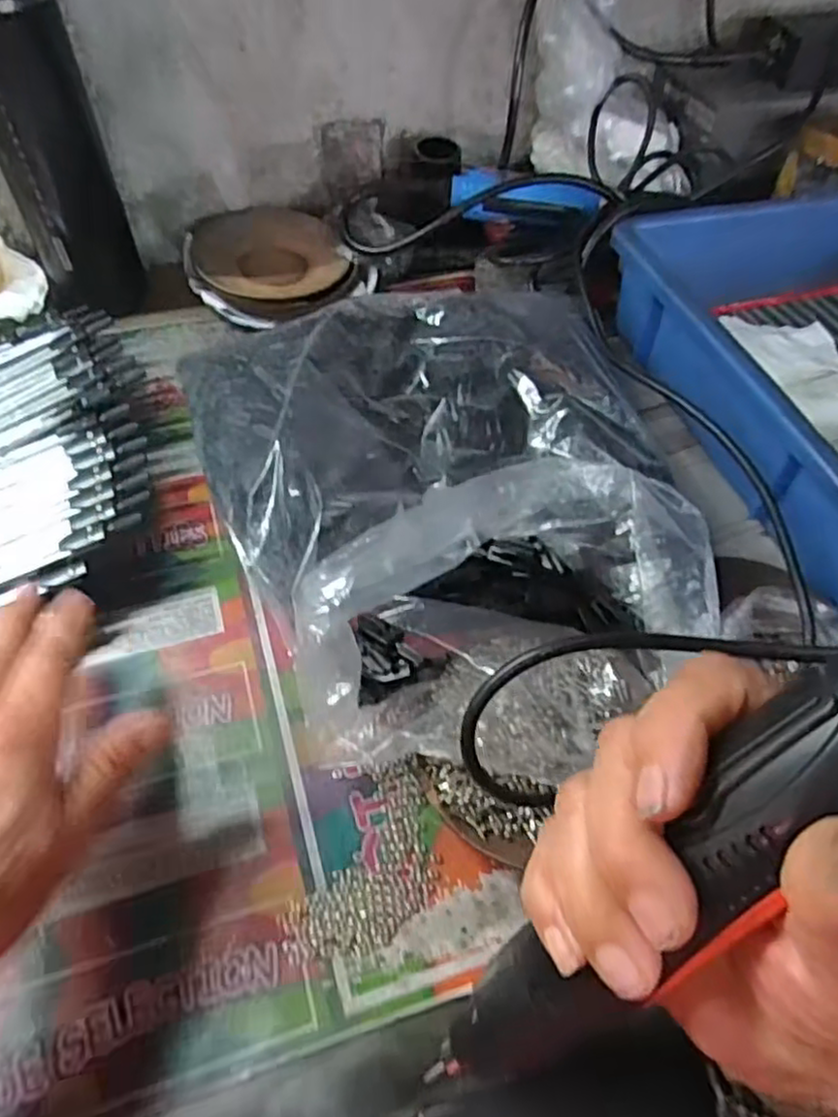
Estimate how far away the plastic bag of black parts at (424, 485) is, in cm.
38.1
